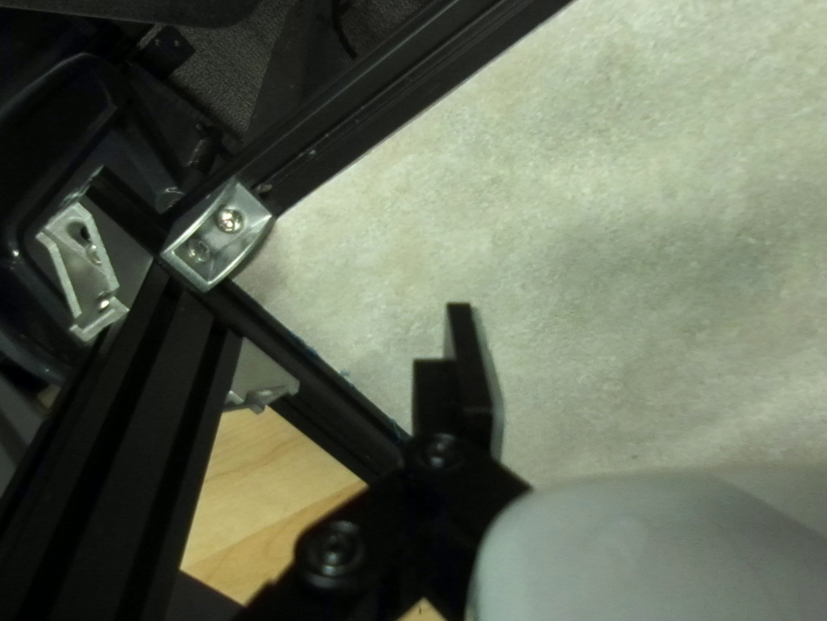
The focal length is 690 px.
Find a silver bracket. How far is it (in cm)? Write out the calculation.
Location: (218, 233)
Opposite edges: (178, 272), (254, 196)
Apparent size = √((254 − 178)² + (272 − 196)²) = 107 px
Actual size ≈ 3.5 cm
Depth = focal length × actual size ÷ apparent size = 690 × 3.5 ÷ 107 = 22.6 cm
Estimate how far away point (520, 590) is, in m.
0.070
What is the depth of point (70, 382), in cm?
18.2
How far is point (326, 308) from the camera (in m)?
0.255
